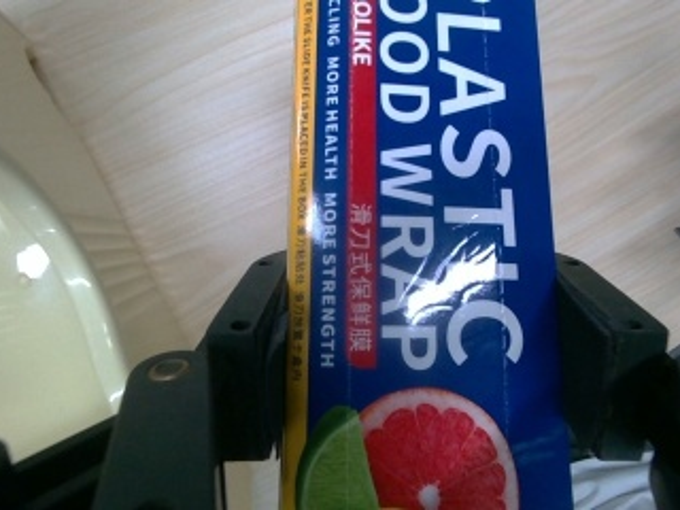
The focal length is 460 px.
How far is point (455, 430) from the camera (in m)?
0.081
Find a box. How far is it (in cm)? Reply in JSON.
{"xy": [426, 428], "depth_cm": 8.1}
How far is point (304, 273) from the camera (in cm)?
8.7
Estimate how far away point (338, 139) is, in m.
0.093
